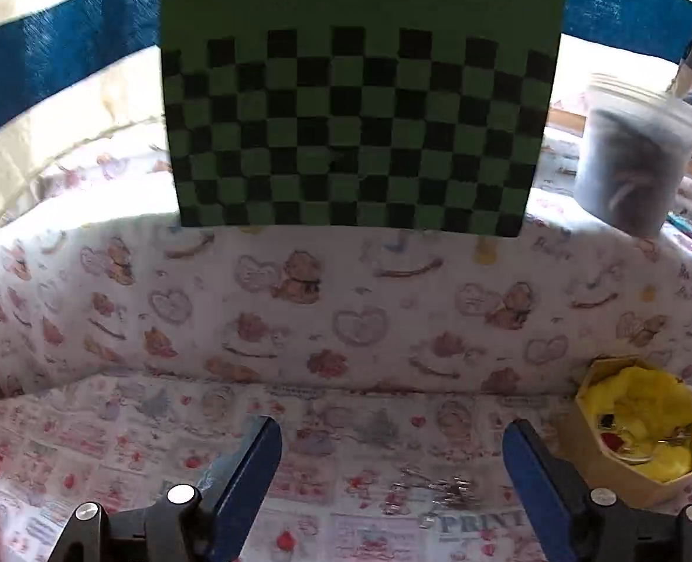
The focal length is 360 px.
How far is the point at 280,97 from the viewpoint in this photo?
0.134 metres

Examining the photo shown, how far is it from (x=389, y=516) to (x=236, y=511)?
5.50 inches

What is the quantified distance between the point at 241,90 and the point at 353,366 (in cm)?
18.6

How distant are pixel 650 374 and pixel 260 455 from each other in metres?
0.291

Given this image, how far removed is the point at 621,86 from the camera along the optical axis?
0.148 metres

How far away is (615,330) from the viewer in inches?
8.17

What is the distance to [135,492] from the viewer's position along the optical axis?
0.173 metres

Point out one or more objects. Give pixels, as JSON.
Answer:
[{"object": "silver chain", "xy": [439, 490]}]

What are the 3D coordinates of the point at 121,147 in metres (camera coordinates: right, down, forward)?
(-0.213, -0.131, 0.275)

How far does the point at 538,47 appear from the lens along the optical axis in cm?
10.9

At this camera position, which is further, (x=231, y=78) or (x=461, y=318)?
(x=461, y=318)

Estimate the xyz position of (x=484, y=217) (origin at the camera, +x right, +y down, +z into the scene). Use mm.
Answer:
(63, -31, 158)

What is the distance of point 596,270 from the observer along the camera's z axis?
0.609 feet

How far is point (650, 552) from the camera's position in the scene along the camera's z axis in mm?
37

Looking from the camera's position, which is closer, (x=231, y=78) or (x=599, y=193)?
(x=231, y=78)

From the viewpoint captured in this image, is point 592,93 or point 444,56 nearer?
point 444,56

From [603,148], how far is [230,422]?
0.315 m

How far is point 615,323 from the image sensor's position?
0.672 feet
